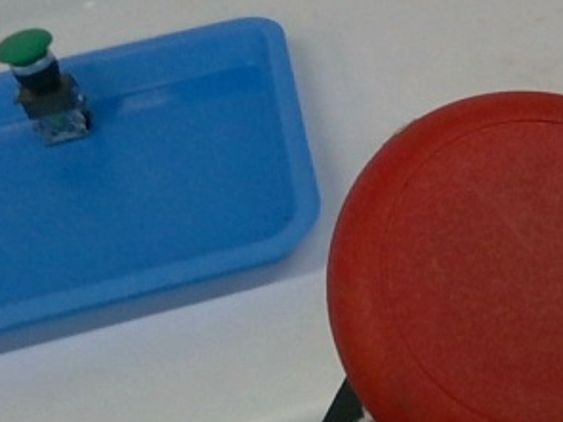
From the spot at (x=558, y=37), how far is the spot at (x=312, y=75), in meters?
=> 0.183 m.
I'm wondering how far the spot at (x=277, y=44) is from the spot at (x=8, y=314). (Unit: meters)
=> 0.251 m.
What's the front-to-back distance from the spot at (x=350, y=317) to the spot at (x=558, y=37), relative to the camera, in meters?
=> 0.473 m.
Check which of the spot at (x=8, y=314) and the spot at (x=312, y=75) is farther from the camera.
=> The spot at (x=312, y=75).
